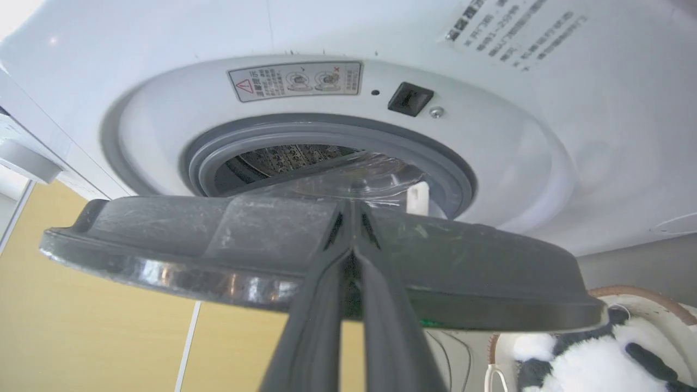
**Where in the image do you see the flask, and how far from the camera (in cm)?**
I can't see the flask here.

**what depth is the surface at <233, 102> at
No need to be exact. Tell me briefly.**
18 cm, roughly.

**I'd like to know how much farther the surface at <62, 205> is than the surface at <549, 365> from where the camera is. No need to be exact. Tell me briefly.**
58 cm, approximately.

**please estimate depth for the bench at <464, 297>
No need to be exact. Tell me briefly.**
I don't see the bench anywhere in the frame.

